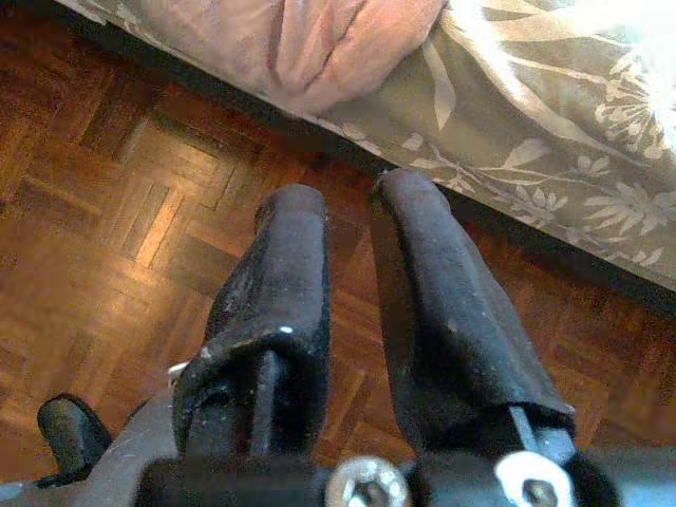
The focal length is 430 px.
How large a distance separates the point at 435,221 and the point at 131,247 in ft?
2.163

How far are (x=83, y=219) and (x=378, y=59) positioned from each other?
0.562 metres

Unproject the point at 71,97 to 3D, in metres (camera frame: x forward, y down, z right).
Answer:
(0.647, -0.233, -0.413)

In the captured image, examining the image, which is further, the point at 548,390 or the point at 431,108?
the point at 431,108

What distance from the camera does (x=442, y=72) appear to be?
0.267 metres

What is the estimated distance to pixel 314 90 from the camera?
30.6 cm

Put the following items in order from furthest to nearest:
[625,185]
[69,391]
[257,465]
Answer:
[69,391], [625,185], [257,465]

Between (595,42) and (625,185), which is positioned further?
(625,185)

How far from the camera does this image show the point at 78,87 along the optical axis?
64.9 cm

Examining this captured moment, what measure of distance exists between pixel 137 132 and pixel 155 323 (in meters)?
0.298

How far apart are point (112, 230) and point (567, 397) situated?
80.4cm

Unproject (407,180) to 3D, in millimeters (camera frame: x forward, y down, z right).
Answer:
(84, -14, 14)

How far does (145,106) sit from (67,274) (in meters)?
0.283

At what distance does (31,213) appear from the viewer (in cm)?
63.0

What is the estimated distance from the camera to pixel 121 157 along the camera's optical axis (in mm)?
649

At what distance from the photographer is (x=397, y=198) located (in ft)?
0.261

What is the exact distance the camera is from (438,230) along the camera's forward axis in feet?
0.229

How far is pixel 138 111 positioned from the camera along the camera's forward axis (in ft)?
2.149

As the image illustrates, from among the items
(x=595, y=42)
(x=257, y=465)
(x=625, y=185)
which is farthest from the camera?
(x=625, y=185)

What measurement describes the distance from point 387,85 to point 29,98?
627 millimetres

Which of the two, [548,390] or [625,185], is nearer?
[548,390]

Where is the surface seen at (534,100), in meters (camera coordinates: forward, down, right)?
(0.242, -0.085, 0.114)

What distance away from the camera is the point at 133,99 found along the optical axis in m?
0.655
